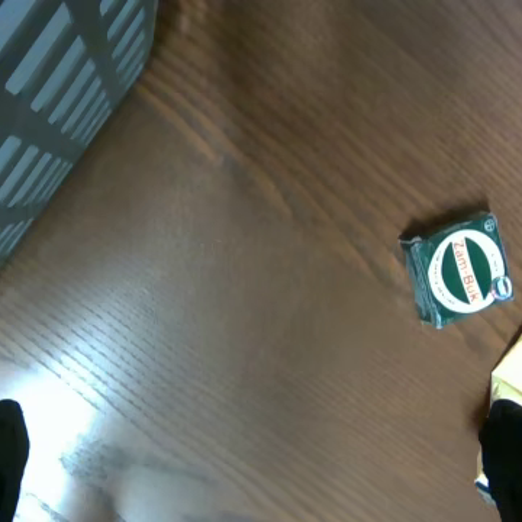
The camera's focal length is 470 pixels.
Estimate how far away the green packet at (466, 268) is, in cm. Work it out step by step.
True size ≈ 6.4 cm
Edges: (413, 285), (505, 256)
Size in pixels = sqrt((505 - 413)^2 + (285 - 256)^2) = 96 px
Distance = focal length * true size / size in pixels = 470 * 6.4 / 96 = 31.3 cm
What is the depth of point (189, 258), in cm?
31.4
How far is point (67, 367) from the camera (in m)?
0.307
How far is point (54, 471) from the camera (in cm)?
31.1
